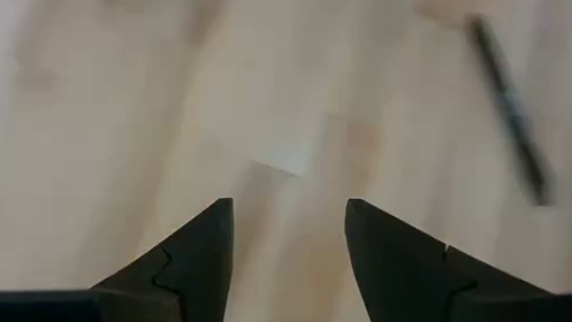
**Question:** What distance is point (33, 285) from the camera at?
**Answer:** 22.5cm.

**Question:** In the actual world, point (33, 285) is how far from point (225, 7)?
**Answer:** 22.6cm.

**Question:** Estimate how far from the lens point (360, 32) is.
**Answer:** 27.3cm.

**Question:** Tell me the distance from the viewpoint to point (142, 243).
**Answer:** 23.7cm.

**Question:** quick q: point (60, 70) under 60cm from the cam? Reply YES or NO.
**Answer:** YES.

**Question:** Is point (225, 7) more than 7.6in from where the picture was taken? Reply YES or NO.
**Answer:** YES.

